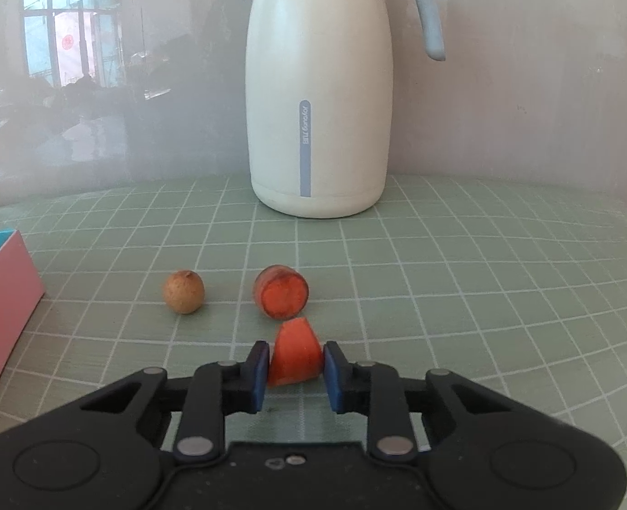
In this photo, of the spot at pixel (513, 283) and the spot at pixel (334, 506), the more distant one is the spot at pixel (513, 283).
Of the spot at pixel (304, 398) and the spot at pixel (51, 433), the more distant from the viewpoint is the spot at pixel (304, 398).
Comparing the spot at pixel (167, 334) with the spot at pixel (406, 220), the object at greater depth is the spot at pixel (406, 220).
